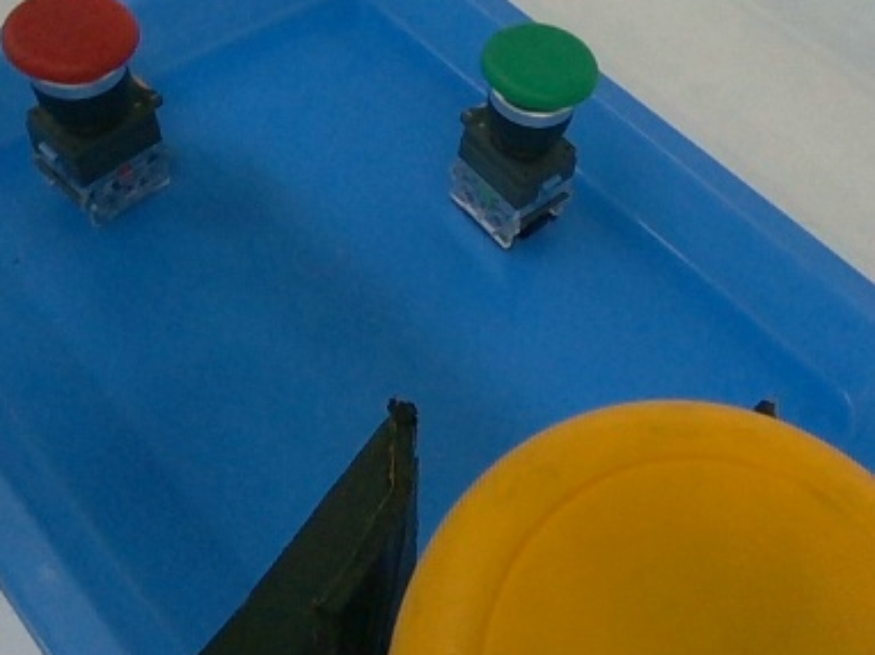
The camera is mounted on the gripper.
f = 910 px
Q: What's the green button at (541, 69)'s width?
A: 3.7 centimeters
Q: How much distance separates the camera from the red button at (69, 42)?
A: 26.8 centimeters
Q: Which is farther away in this picture, the green button at (541, 69) or the yellow cap at (704, 601)?
A: the green button
